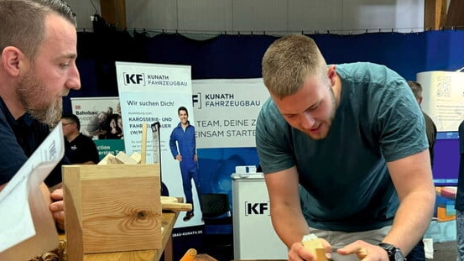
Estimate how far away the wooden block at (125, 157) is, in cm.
121.6
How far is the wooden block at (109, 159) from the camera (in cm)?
116.2
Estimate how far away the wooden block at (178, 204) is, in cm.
150.0
